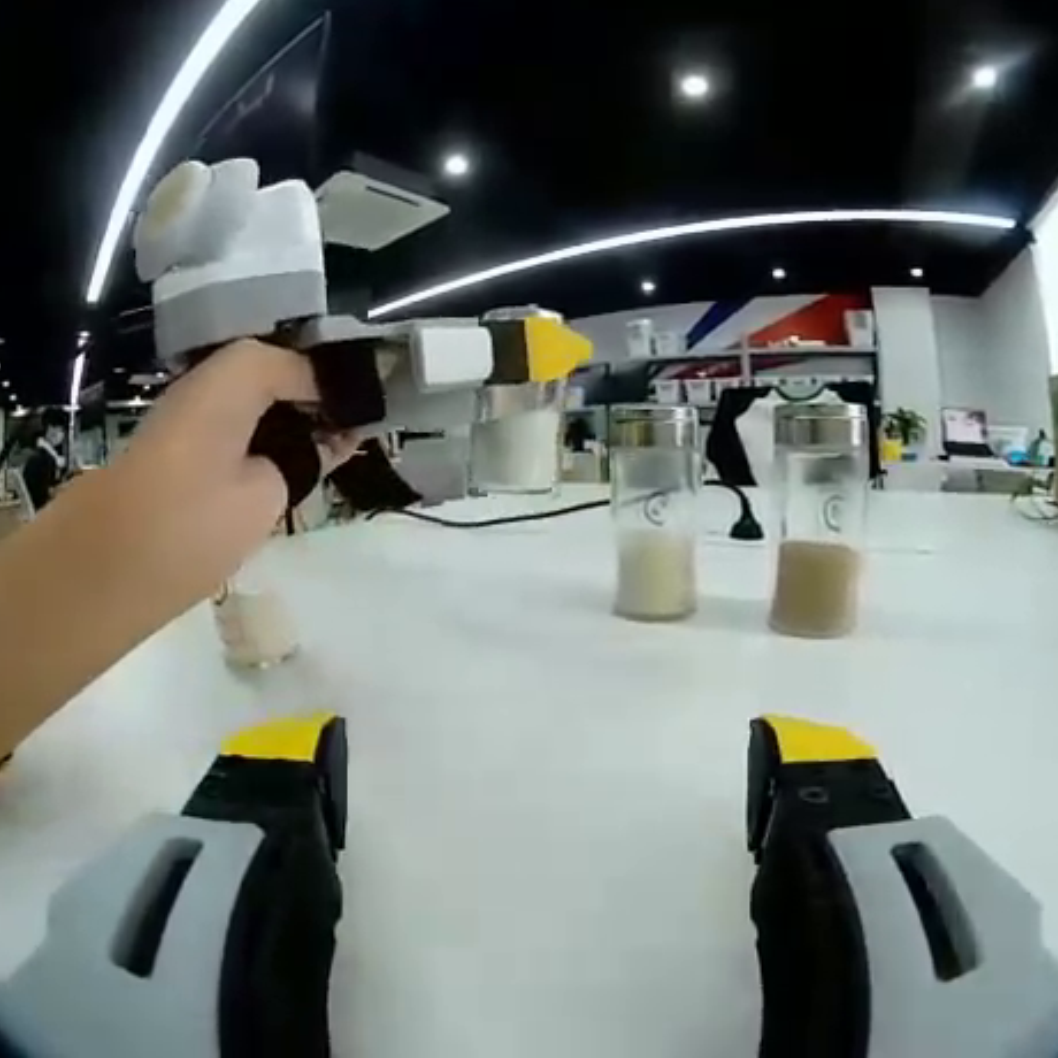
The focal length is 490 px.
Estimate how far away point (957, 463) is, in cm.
204.3
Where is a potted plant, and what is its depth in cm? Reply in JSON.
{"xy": [902, 424], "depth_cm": 236.6}
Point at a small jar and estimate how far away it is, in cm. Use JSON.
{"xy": [652, 438], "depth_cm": 25.7}
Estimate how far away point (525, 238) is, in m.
4.022
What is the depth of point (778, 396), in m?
1.119
